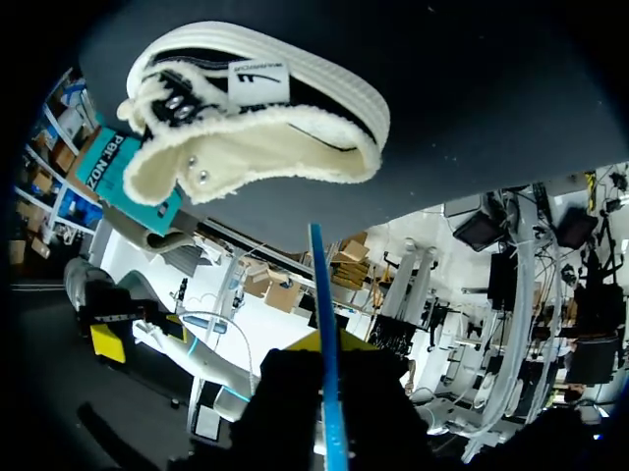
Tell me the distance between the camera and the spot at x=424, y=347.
3.58 meters from the camera.

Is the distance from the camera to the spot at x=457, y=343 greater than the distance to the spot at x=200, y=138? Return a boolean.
True

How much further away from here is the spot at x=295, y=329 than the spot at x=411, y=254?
That's about 1.29 meters.

